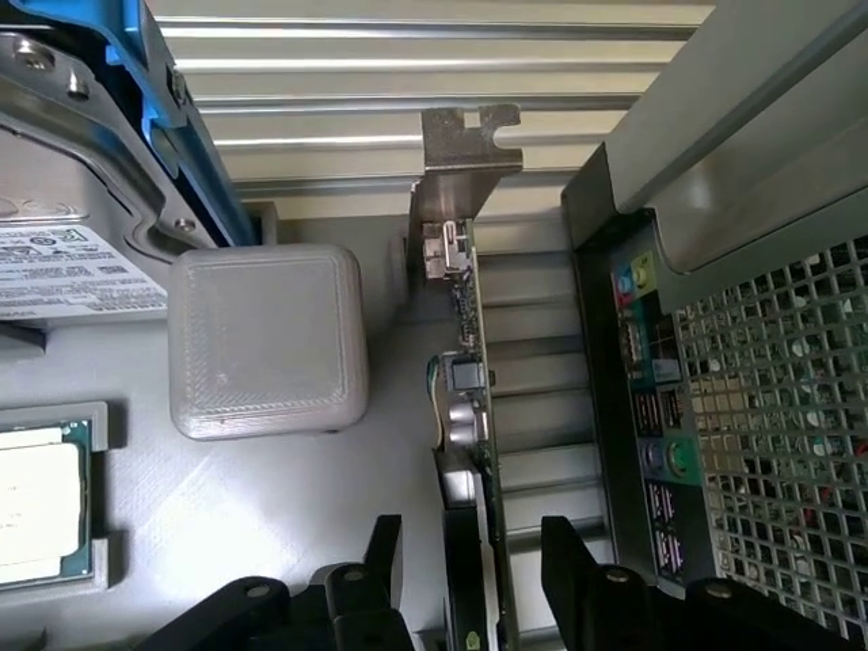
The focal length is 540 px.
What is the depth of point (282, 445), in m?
0.207
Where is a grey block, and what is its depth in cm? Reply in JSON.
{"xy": [269, 339], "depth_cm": 7.6}
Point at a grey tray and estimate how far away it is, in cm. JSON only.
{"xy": [271, 543], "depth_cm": 19.9}
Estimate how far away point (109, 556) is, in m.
0.186
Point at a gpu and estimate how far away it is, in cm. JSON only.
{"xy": [469, 393], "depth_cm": 14.1}
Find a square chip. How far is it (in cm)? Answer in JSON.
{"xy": [42, 503], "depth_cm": 17.9}
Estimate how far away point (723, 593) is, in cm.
9.3
